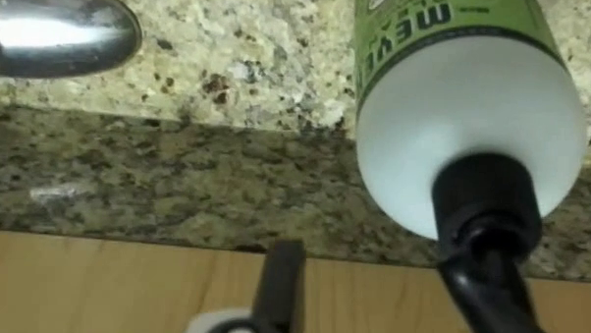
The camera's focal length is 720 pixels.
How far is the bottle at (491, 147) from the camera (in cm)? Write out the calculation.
Real size ≈ 6.4 cm
Endpoints: (356, 147), (584, 147)
Size in the image = 584 - 356 = 228 px
Depth = focal length · real size / size in the image = 720 · 6.4 / 228 = 20.2 cm
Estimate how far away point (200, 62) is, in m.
0.32
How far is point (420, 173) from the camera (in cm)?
19.8
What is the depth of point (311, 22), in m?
0.30
